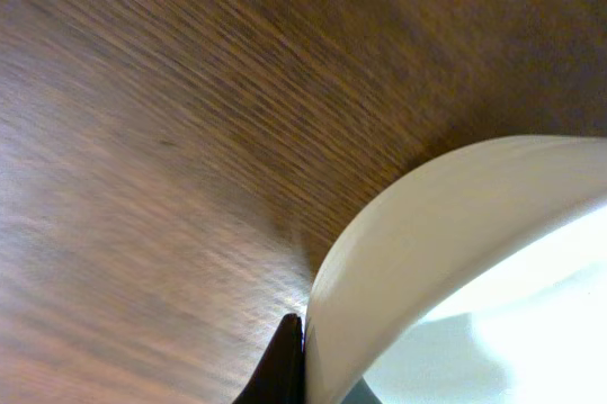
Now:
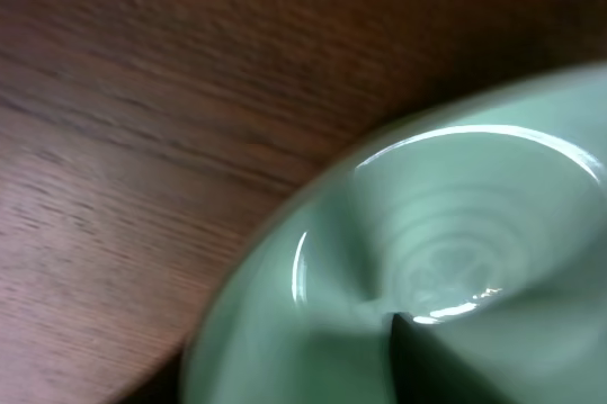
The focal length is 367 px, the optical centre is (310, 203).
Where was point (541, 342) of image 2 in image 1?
out of view
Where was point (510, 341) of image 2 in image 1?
out of view
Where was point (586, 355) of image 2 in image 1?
out of view
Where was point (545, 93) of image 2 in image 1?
out of view
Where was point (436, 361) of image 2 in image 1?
on the gripper
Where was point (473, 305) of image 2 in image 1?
out of view
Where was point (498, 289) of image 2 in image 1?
out of view
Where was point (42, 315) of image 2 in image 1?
out of view
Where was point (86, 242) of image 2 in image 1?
out of view
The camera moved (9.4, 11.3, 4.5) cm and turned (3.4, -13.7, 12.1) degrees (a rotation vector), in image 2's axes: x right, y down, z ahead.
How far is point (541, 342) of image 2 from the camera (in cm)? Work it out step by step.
In image 1: out of view, so can't triangulate
Depth ≈ 10.5 cm
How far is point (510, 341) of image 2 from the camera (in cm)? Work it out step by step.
In image 1: out of view, so can't triangulate
Depth ≈ 10.5 cm
